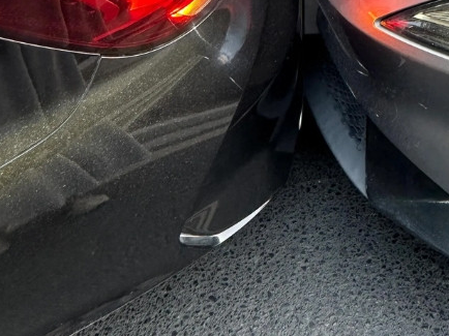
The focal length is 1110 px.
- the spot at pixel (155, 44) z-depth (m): 1.38
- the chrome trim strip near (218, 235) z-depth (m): 1.54
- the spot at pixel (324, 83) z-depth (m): 1.74
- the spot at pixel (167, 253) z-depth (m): 1.49
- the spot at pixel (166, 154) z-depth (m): 1.42
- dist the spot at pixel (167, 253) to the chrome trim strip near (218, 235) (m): 0.08
